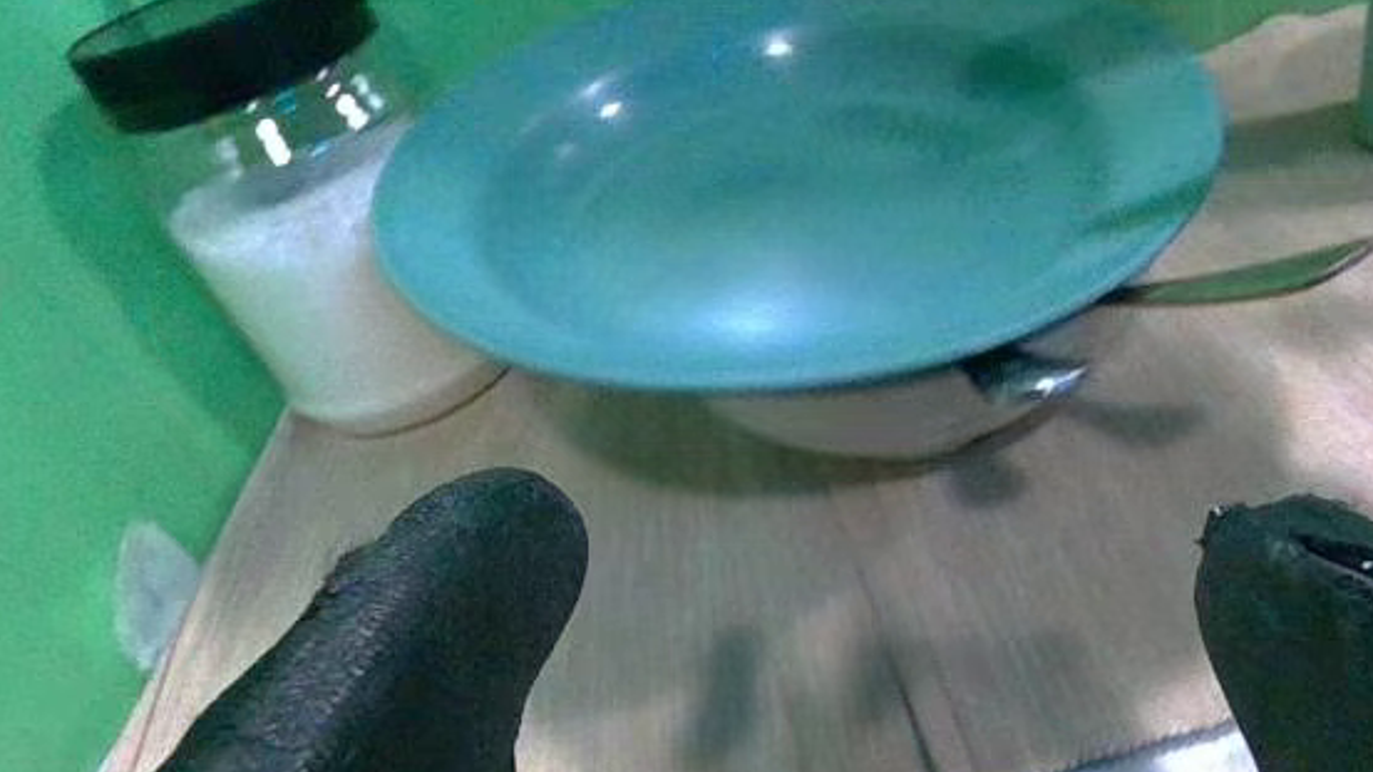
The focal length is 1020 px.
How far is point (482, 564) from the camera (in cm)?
8.2
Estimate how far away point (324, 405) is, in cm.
37.7
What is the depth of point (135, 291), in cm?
35.0
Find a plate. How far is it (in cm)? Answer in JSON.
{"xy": [832, 170], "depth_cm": 30.6}
